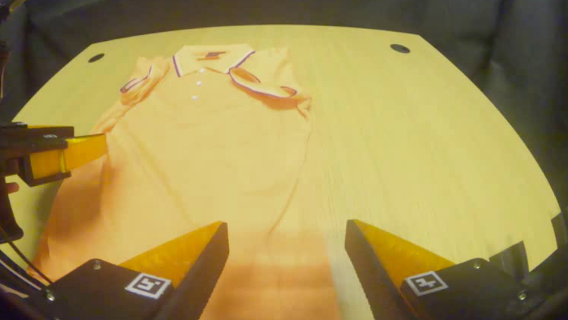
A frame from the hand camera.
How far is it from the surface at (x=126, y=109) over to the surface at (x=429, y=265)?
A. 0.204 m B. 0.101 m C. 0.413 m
C.
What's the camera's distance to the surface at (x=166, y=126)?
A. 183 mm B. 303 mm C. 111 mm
B.
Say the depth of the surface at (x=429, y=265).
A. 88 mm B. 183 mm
A.
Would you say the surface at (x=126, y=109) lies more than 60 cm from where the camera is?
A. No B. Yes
A.
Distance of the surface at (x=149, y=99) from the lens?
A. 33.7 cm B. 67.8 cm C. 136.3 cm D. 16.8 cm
A.
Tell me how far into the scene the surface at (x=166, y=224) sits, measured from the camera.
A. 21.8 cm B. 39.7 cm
A.
